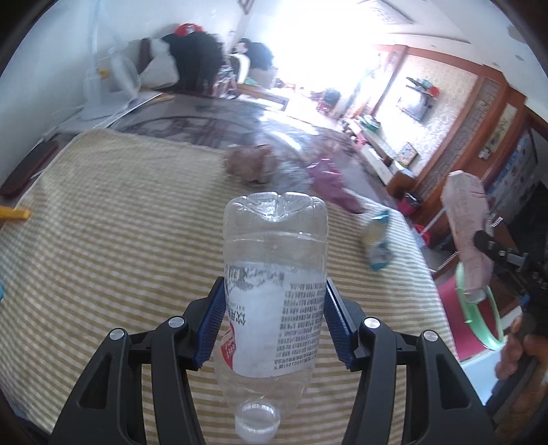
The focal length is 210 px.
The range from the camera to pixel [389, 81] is 269.6 centimetres.
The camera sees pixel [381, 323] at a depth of 7.3 centimetres.
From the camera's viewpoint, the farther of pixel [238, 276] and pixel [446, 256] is pixel [446, 256].
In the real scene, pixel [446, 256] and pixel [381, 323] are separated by 281.0 centimetres, point to point.
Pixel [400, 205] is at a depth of 219.2 centimetres.
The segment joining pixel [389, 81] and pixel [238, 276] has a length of 436.5 centimetres.
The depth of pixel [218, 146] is 36.5 centimetres.
